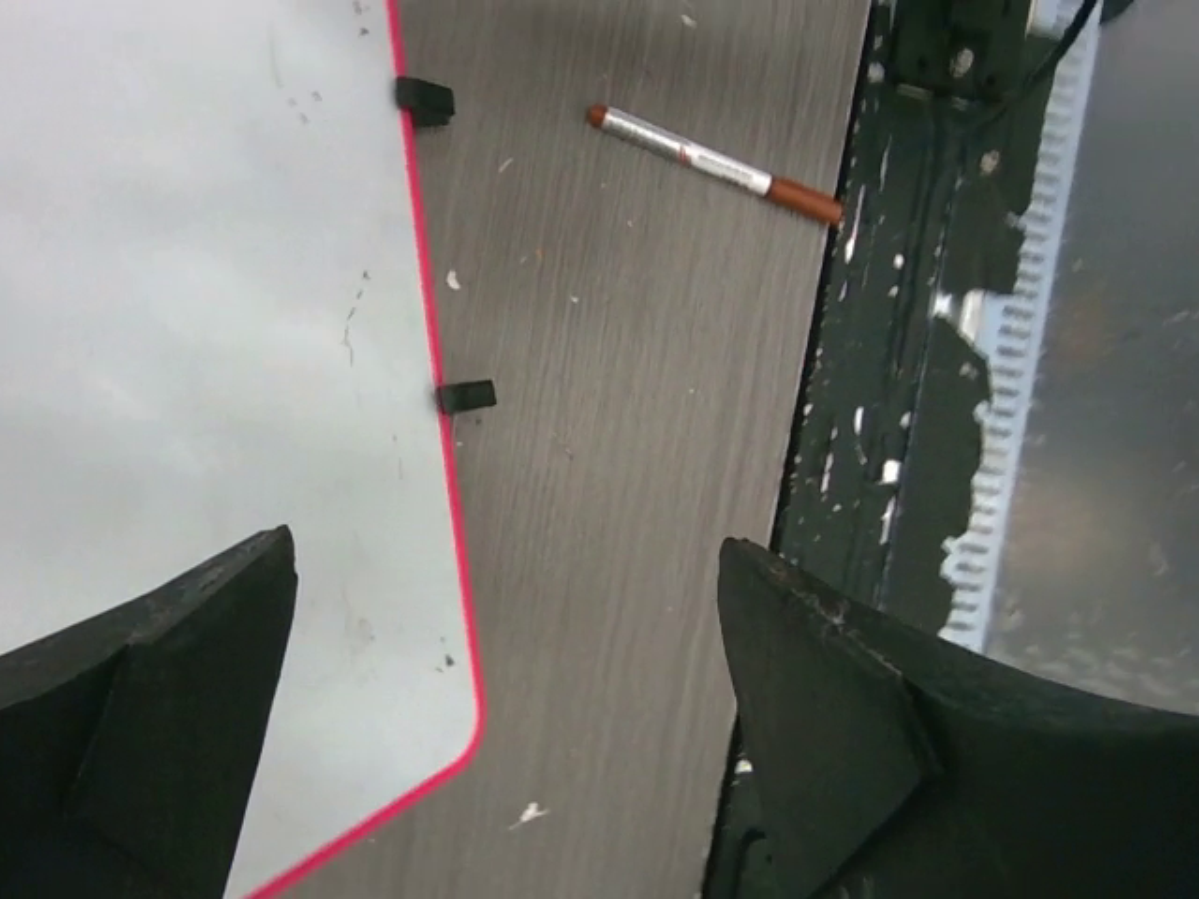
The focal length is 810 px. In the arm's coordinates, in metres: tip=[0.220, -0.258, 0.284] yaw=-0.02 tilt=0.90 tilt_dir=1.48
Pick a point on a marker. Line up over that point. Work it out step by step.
Marker: pixel (624, 126)
Going straight down, the gripper lands at: (464, 499)
Offset right in the picture ≈ 0.082 m
Offset up in the picture ≈ 0.192 m
Picture right, in the arm's axes = (cos(yaw), sin(yaw)) = (cos(-0.02), sin(-0.02)) = (1.000, -0.020)
Picture up, in the arm's axes = (-sin(yaw), cos(yaw)) = (0.020, 1.000)
Move = offset right · picture right + offset up · picture up = 0.082 · (1.000, -0.020) + 0.192 · (0.020, 1.000) = (0.086, 0.190) m
New position = tip + move = (0.220, -0.258) + (0.086, 0.190) = (0.306, -0.068) m
Distance to move = √(0.086² + 0.190²) = 0.209 m
Already lined up (within 0.02 m)? 0.209 ≥ 0.02, so no
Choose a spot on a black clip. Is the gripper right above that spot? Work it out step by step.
Black clip: pixel (426, 98)
Going straight down, the gripper lands at: (464, 499)
Offset right in the picture ≈ -0.019 m
Offset up in the picture ≈ 0.187 m
Picture right, in the arm's axes = (cos(yaw), sin(yaw)) = (cos(-0.02), sin(-0.02)) = (1.000, -0.020)
Picture up, in the arm's axes = (-sin(yaw), cos(yaw)) = (0.020, 1.000)
Move = offset right · picture right + offset up · picture up = -0.019 · (1.000, -0.020) + 0.187 · (0.020, 1.000) = (-0.015, 0.187) m
New position = tip + move = (0.220, -0.258) + (-0.015, 0.187) = (0.205, -0.071) m
Distance to move = √((-0.015)² + 0.187²) = 0.188 m
Lined up (within 0.02 m)? 0.188 ≥ 0.02, so no
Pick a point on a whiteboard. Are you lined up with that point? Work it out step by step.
Whiteboard: pixel (77, 317)
Going straight down, the gripper lands at: (464, 499)
Offset right in the picture ≈ -0.126 m
Offset up in the picture ≈ 0.063 m
Picture right, in the arm's axes = (cos(yaw), sin(yaw)) = (cos(-0.02), sin(-0.02)) = (1.000, -0.020)
Picture up, in the arm's axes = (-sin(yaw), cos(yaw)) = (0.020, 1.000)
Move = offset right · picture right + offset up · picture up = -0.126 · (1.000, -0.020) + 0.063 · (0.020, 1.000) = (-0.125, 0.066) m
New position = tip + move = (0.220, -0.258) + (-0.125, 0.066) = (0.095, -0.192) m
Distance to move = √((-0.125)² + 0.066²) = 0.141 m
Lined up (within 0.02 m)? 0.141 ≥ 0.02, so no
